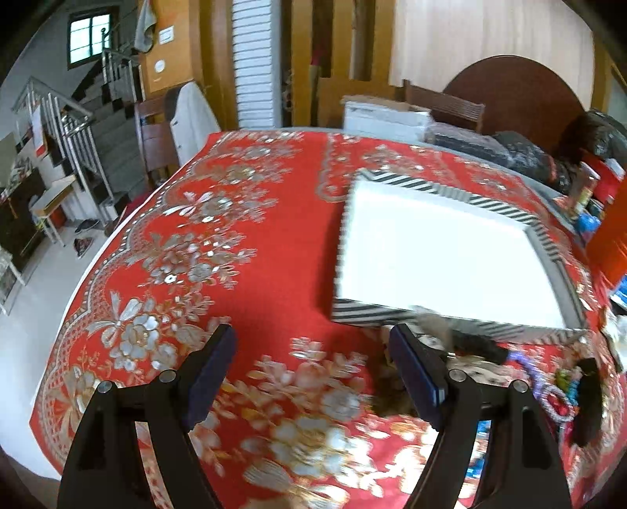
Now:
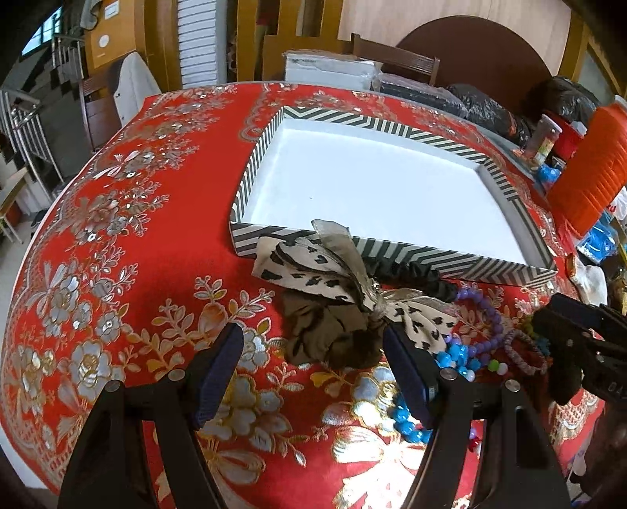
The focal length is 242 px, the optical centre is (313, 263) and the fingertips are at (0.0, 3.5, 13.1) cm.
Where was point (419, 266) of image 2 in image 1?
[482, 337]
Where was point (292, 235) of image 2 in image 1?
[392, 314]
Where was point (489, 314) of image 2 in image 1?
[531, 372]
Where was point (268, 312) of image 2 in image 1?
[361, 373]
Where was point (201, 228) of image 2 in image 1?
[293, 289]
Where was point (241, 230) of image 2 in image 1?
[343, 304]
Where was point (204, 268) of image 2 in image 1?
[301, 329]
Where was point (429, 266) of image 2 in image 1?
[489, 336]
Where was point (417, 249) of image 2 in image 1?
[482, 324]
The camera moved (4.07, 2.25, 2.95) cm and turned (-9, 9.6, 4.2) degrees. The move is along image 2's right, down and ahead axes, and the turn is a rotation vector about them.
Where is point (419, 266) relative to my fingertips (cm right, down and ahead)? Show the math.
Same point in image 1: (482, 337)
Lens distortion: too large to triangulate
Estimated depth ≈ 16.3 cm
Right of the camera ≈ 7.6 cm
Down from the camera ≈ 0.2 cm
Offset = (right, down, depth) − fingertips = (7.6, 0.2, 16.3) − (0.0, 3.5, 13.1) = (7.6, -3.3, 3.2) cm
If I closed now, would that point be between the fingertips? no
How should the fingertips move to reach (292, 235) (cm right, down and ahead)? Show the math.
Same point in image 1: (392, 314)
Lens distortion: too large to triangulate
Estimated depth ≈ 14.4 cm
Right of the camera = (x − centre x) × depth / focal length = (292 − 313) × 14.4 / 242 = -1.2 cm
Down from the camera = (y − centre y) × depth / focal length = (235 − 263) × 14.4 / 242 = -1.7 cm
Offset = (right, down, depth) − fingertips = (-1.2, -1.7, 14.4) − (0.0, 3.5, 13.1) = (-1.2, -5.2, 1.3) cm
If I closed now, would that point be between the fingertips? no
